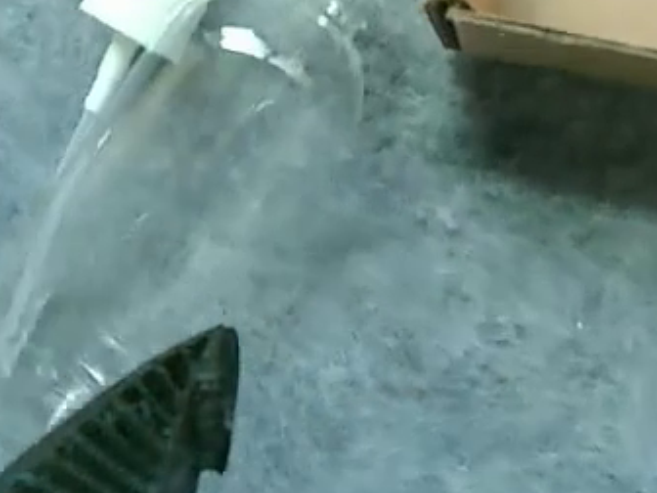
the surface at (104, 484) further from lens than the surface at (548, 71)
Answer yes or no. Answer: no
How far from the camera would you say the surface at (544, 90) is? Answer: Roughly 17.6 cm.
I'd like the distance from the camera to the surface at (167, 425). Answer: I'd say 10.2 cm.
